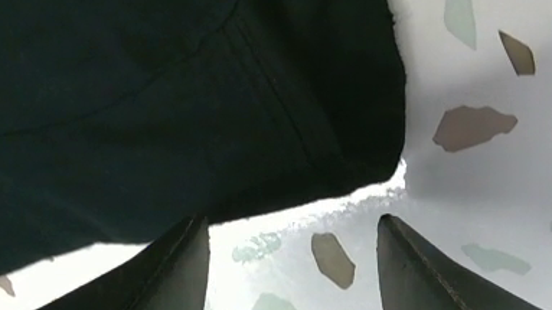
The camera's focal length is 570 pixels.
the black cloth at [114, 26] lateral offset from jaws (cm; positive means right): -5
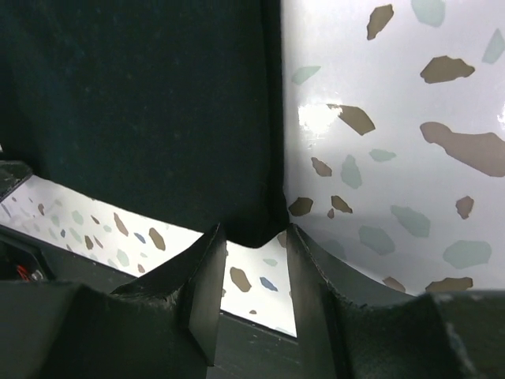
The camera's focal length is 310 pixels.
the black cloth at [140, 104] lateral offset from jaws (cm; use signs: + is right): -6
